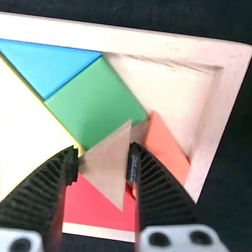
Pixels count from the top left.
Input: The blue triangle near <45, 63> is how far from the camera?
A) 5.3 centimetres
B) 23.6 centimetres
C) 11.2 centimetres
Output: C) 11.2 centimetres
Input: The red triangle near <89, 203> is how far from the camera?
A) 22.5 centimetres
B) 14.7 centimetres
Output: B) 14.7 centimetres
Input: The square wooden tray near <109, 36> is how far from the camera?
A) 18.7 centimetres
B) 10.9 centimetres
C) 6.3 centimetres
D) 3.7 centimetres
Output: B) 10.9 centimetres
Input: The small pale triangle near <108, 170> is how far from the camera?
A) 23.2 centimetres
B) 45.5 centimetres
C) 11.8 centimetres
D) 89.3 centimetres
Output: C) 11.8 centimetres
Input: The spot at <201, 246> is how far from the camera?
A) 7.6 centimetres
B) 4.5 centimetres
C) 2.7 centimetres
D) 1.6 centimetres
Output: A) 7.6 centimetres
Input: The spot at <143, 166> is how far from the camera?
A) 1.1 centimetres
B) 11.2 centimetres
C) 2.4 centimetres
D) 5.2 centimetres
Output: B) 11.2 centimetres
